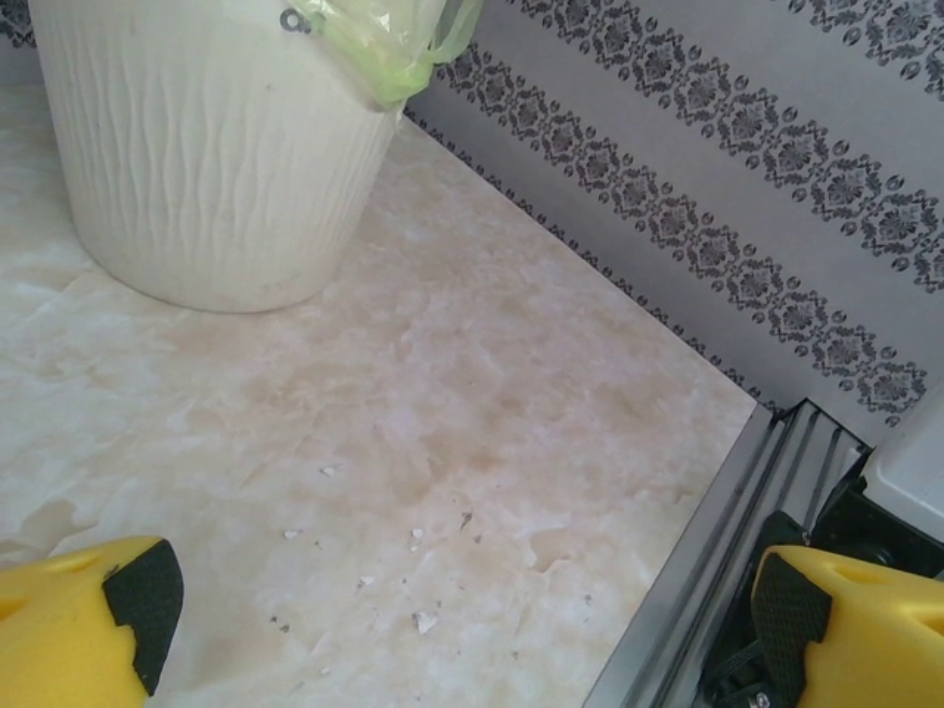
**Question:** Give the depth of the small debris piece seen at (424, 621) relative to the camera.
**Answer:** roughly 34.7 centimeters

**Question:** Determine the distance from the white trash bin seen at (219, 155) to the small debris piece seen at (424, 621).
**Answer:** roughly 30.2 centimeters

